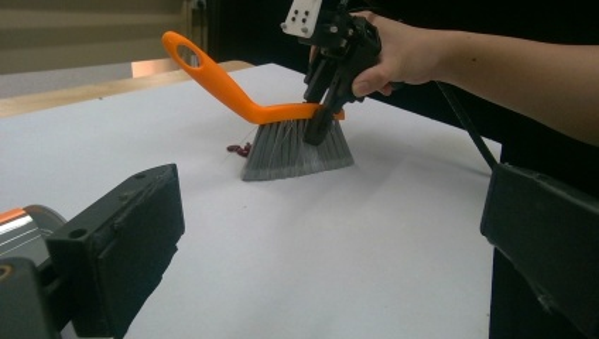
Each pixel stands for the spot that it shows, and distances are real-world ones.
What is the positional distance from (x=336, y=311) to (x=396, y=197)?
6.61 inches

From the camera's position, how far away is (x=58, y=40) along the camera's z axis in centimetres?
127.2

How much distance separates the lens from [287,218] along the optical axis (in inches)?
11.00

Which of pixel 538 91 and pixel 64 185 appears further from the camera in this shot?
pixel 538 91

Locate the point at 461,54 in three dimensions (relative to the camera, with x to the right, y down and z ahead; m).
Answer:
(0.177, -0.126, 0.334)

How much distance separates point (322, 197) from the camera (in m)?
0.316

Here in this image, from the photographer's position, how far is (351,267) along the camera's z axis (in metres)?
0.244

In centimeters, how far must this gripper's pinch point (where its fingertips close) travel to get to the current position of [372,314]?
14.6

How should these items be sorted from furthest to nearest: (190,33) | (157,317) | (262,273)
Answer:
(190,33) > (262,273) > (157,317)

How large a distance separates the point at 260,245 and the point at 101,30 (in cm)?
158.6

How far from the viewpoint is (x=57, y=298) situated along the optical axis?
53 millimetres

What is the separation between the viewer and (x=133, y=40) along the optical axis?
1.516 m

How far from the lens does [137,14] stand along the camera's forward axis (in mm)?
1470

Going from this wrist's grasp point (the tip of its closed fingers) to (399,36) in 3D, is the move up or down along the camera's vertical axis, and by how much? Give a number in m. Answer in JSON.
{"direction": "up", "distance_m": 0.148}

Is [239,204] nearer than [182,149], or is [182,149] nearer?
[239,204]

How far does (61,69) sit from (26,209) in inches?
57.84

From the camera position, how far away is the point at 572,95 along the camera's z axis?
30.8 cm

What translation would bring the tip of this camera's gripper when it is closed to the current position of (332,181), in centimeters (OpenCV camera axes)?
(2.7, 1.1, 23.1)

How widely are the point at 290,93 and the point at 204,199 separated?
1.108ft

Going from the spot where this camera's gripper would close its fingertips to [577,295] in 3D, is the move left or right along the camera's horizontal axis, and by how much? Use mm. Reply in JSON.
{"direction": "right", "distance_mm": 49}

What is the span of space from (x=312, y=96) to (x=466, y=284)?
9.60 inches

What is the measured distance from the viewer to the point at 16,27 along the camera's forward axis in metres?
1.157

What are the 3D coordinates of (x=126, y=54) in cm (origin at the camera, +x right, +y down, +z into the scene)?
(-86.5, -57.6, 152.1)

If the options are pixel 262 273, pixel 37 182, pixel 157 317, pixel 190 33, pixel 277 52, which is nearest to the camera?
pixel 157 317

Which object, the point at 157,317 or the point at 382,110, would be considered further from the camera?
the point at 382,110

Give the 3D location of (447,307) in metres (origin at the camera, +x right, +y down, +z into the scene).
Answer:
(0.110, 0.103, 0.227)

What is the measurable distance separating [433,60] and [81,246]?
36.3cm
